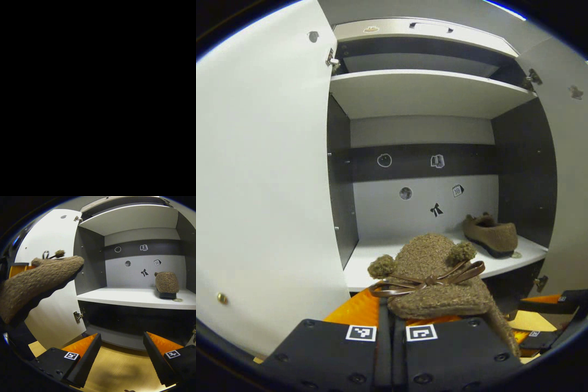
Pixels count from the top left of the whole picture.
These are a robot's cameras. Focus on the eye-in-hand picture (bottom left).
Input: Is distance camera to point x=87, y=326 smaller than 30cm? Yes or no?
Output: no
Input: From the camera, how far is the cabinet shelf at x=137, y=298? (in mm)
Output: 248mm
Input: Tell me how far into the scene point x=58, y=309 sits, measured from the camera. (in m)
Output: 0.303m
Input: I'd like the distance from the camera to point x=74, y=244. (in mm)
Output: 337mm
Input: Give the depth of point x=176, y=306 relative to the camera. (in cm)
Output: 14.4cm
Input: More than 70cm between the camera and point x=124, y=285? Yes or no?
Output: no
